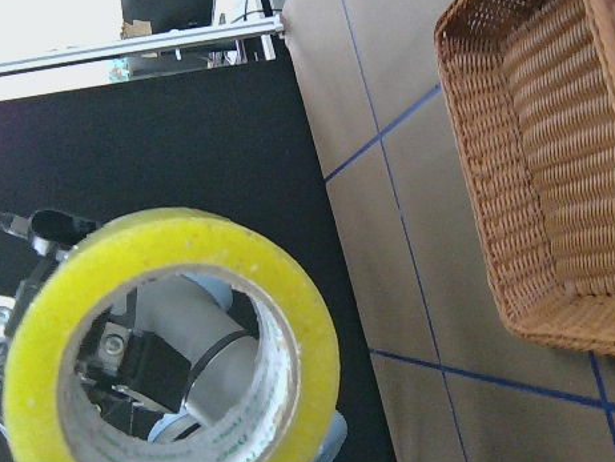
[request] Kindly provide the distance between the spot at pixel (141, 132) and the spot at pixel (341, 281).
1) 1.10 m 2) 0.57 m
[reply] 2)
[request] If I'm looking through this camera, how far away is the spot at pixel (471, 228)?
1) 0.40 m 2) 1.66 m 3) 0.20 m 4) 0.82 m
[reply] 4)
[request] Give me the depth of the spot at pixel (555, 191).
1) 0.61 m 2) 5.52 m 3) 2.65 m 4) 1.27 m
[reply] 1)
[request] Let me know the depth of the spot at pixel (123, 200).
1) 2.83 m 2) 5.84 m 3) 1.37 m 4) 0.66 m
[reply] 3)
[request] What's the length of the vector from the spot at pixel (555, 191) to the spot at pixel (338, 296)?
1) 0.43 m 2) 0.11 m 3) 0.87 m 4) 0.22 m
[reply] 3)
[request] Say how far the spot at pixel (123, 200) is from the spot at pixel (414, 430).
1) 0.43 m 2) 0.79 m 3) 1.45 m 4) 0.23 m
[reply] 2)
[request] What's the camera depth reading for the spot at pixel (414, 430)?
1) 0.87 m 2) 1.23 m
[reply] 2)
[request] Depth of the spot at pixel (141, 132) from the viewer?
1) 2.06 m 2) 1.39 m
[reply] 2)
